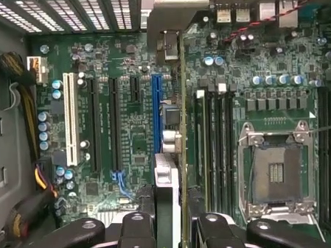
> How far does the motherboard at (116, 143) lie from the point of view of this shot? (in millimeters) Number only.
276
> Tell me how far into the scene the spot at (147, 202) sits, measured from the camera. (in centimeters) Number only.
13.5
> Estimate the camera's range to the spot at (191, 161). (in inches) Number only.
11.2
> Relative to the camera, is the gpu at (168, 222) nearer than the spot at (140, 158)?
Yes.
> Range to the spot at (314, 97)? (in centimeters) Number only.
29.2
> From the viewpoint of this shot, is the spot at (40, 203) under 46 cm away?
Yes.
